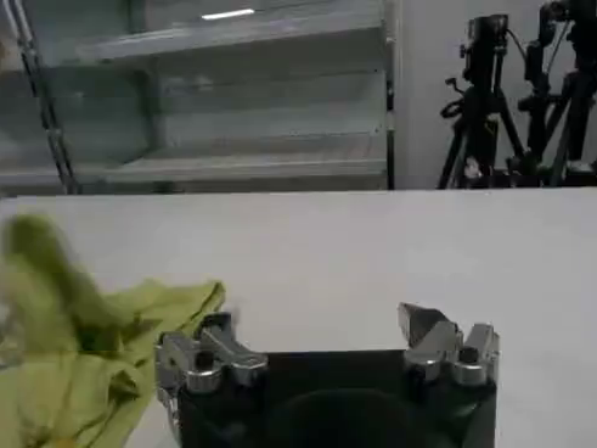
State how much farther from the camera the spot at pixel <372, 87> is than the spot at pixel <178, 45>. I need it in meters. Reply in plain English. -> My estimate is 0.24m.
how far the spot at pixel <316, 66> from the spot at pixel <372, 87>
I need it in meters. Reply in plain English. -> Roughly 0.20m.
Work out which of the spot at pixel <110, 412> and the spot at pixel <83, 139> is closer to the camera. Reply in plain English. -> The nearer one is the spot at pixel <110, 412>.
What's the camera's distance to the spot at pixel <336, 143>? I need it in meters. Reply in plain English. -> The depth is 1.32m.
